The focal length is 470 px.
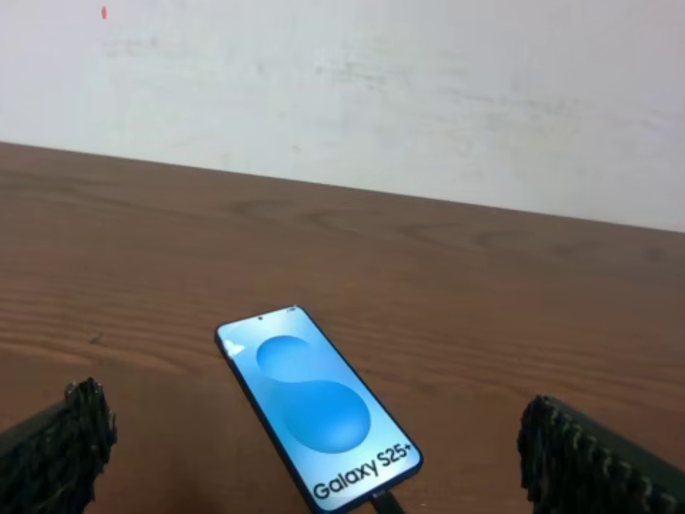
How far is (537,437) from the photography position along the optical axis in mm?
97

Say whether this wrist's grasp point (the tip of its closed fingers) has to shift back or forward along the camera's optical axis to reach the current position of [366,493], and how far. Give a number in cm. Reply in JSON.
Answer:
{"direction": "forward", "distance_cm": 15.6}

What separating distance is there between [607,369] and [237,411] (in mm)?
307

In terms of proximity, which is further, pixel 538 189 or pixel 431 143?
pixel 538 189

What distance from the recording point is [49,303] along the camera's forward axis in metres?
0.33

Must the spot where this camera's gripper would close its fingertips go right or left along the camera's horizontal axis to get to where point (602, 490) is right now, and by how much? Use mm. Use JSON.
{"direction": "right", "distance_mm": 48}

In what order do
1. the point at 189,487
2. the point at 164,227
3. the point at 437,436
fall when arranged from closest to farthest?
the point at 189,487, the point at 437,436, the point at 164,227

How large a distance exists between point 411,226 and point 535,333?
0.20 metres

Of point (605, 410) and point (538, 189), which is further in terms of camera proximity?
point (538, 189)

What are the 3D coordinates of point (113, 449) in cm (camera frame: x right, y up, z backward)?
(-12.8, -10.7, -25.0)

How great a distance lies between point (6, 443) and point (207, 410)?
8.99 inches

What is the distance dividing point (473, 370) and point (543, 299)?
0.510ft

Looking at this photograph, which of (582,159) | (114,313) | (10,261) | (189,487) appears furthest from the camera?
(582,159)

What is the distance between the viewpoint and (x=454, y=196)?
2.139 ft

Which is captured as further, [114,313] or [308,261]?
[308,261]

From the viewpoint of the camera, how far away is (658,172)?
0.66 meters

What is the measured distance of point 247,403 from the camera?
0.29 m

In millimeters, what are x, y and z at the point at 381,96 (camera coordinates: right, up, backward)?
(47, 197, -571)

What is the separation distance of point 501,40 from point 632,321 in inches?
13.52

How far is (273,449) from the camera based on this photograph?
0.27m

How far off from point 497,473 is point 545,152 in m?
0.47

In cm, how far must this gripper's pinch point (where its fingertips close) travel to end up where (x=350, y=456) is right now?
19.2

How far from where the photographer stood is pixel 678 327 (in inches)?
18.86

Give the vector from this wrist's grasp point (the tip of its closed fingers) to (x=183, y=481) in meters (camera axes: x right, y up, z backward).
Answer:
(-0.079, -0.087, -0.148)

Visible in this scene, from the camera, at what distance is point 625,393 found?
0.38 meters

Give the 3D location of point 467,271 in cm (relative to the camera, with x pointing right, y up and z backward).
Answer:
(13.0, -1.6, -49.5)

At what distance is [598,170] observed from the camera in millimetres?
653
